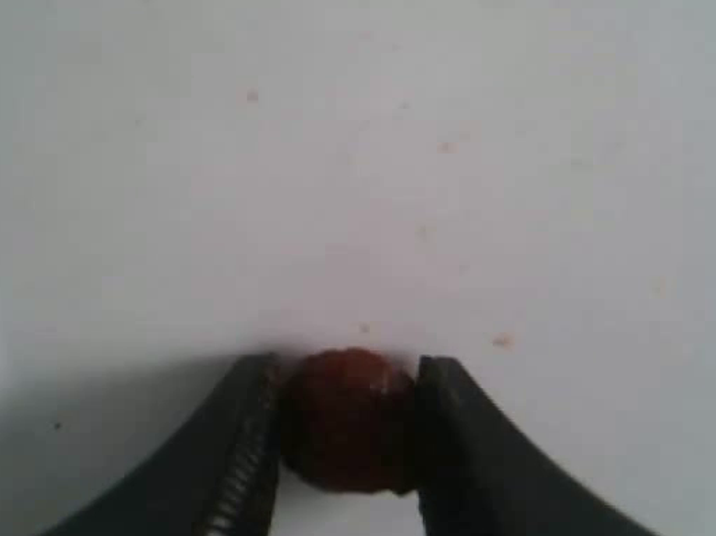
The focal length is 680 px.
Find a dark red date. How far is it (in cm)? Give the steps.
Position in the image: (344, 418)
Edge pixels: (345, 349), (347, 492)
Size in pixels = sqrt((347 - 345)^2 + (492 - 349)^2) = 143 px
True size ≈ 2.2 cm
Depth = focal length * true size / size in pixels = 680 * 2.2 / 143 = 10.5 cm
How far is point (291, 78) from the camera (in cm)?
11.1
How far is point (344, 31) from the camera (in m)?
0.110
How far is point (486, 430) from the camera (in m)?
0.090
